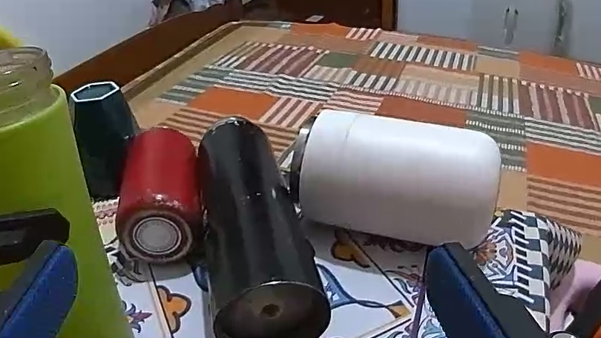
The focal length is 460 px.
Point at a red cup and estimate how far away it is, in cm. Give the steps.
Position in the image: (159, 195)
Opposite edges: (119, 197), (200, 197)
Apparent size = 200 - 119 = 81 px
Real size ≈ 5.6 cm
Distance = focal length · real size / apparent size = 460 · 5.6 / 81 = 31.8 cm
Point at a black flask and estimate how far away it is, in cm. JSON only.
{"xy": [262, 234], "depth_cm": 24.8}
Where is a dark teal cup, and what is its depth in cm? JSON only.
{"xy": [102, 127], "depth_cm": 38.1}
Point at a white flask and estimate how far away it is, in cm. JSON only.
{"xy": [398, 177], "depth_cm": 27.7}
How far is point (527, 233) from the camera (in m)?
0.300
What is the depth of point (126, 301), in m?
0.284
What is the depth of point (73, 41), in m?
1.699
